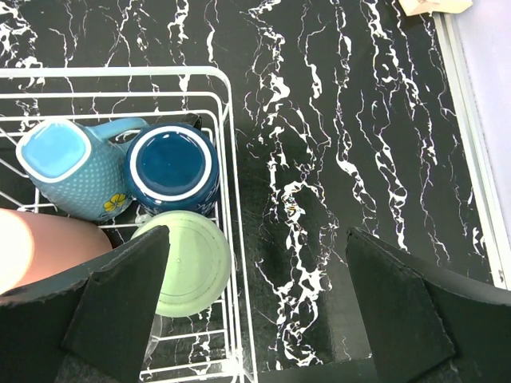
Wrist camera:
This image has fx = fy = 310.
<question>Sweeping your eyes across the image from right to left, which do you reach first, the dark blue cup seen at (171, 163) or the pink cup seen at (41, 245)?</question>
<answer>The dark blue cup</answer>
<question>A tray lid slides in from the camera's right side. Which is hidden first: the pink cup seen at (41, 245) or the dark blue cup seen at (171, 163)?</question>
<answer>The dark blue cup</answer>
